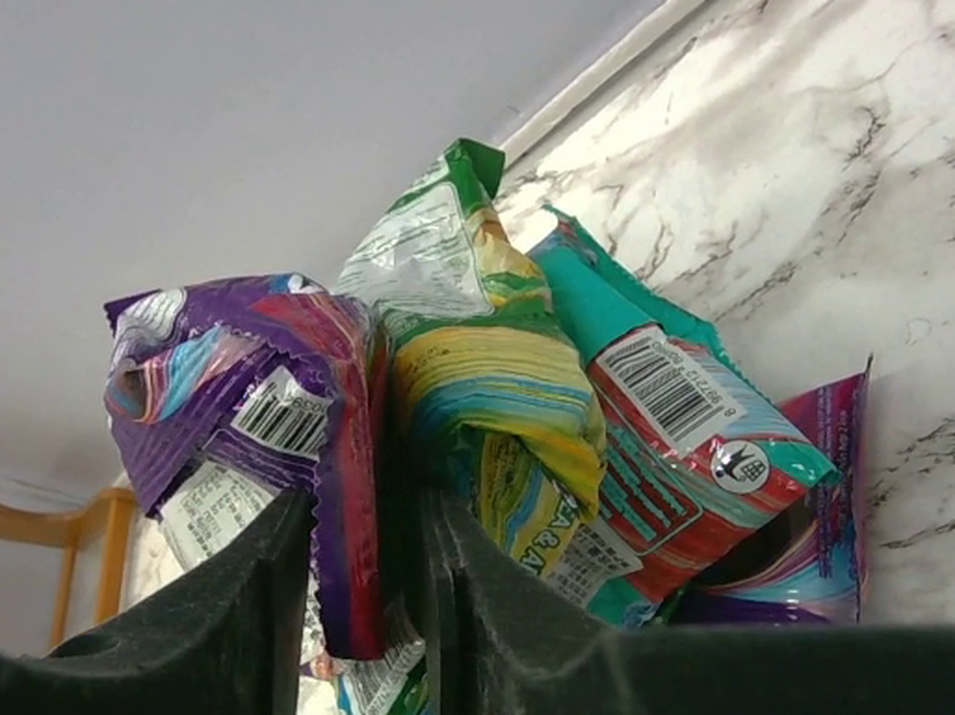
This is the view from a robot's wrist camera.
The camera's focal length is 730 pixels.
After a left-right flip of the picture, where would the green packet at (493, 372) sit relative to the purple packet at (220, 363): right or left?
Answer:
Left
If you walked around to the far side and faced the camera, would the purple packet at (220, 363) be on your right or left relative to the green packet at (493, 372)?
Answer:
Right
